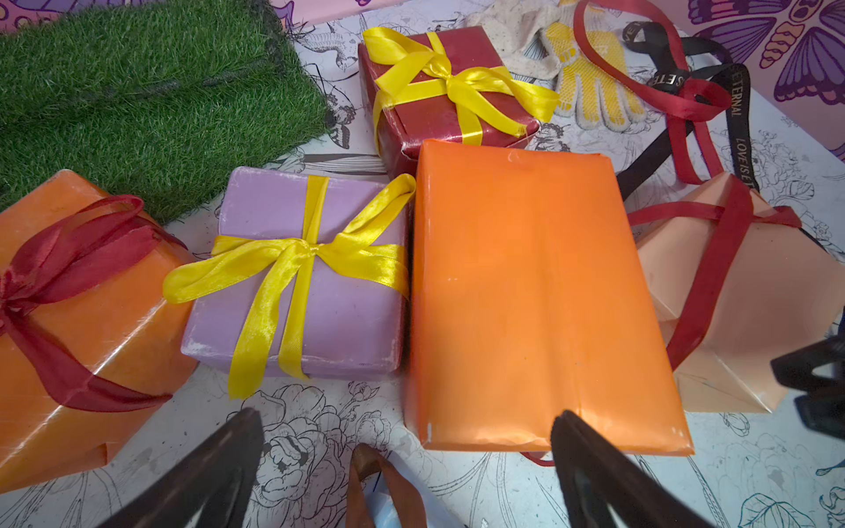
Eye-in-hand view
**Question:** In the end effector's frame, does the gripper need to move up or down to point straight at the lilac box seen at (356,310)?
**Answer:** down

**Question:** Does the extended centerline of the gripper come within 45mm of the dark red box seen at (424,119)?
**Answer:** no

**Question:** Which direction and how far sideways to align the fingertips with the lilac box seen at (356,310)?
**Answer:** left 33mm

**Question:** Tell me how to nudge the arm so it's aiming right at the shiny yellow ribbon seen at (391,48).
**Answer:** left 14mm and up 124mm

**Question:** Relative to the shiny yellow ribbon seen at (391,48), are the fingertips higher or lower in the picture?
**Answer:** lower

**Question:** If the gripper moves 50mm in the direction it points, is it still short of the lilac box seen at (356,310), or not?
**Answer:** yes

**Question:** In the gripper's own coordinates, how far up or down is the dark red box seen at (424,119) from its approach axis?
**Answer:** up 72mm

